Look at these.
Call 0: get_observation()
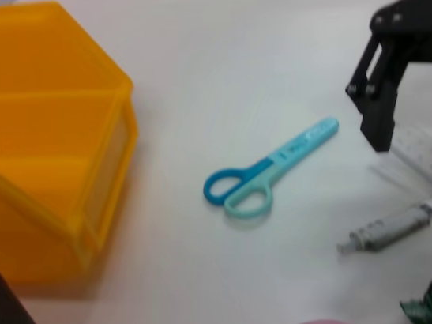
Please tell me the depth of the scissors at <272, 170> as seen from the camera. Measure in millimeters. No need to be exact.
337 mm
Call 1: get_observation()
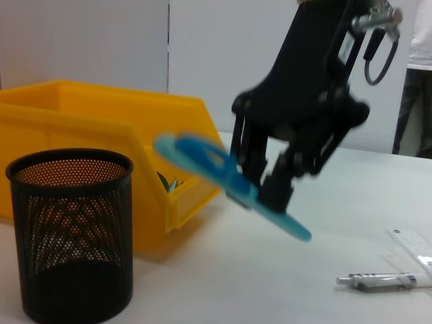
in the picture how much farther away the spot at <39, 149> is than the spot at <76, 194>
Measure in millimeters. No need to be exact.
134 mm
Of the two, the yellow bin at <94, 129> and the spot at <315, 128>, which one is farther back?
the yellow bin at <94, 129>
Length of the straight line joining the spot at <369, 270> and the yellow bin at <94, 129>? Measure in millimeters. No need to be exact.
265 mm
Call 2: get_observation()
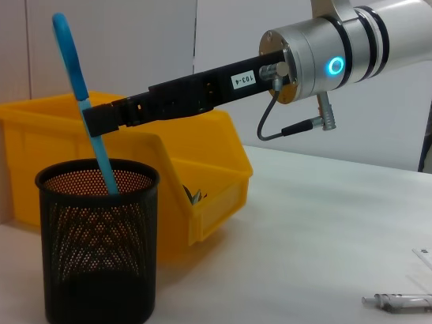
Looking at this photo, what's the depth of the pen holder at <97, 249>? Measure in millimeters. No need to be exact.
311 mm
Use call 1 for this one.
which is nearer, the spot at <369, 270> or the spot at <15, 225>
the spot at <15, 225>
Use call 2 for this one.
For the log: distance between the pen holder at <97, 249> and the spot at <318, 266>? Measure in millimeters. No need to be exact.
218 mm
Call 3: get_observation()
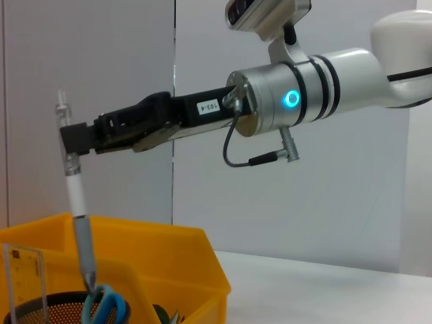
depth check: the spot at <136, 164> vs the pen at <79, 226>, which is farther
the spot at <136, 164>
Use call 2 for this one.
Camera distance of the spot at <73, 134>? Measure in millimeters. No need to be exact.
422 mm
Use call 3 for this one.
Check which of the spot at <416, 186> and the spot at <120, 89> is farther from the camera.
the spot at <416, 186>
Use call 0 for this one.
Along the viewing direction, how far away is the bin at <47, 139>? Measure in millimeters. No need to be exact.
365 mm
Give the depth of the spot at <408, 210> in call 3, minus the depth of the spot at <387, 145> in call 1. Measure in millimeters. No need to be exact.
1489 mm
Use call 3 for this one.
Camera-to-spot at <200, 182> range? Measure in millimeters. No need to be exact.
863 mm
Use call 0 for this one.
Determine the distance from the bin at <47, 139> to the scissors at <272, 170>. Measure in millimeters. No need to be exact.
169 mm
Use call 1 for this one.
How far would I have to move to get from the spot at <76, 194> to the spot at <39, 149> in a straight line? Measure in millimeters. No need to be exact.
154 mm
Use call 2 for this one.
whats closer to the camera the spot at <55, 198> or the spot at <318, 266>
the spot at <55, 198>
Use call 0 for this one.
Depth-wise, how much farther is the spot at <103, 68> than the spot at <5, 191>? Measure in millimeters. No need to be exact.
104 mm
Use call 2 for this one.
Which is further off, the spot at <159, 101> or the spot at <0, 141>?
the spot at <0, 141>
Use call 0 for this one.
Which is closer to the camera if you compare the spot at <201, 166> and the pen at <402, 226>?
the pen at <402, 226>
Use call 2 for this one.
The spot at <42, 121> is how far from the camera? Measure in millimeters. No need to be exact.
431 mm
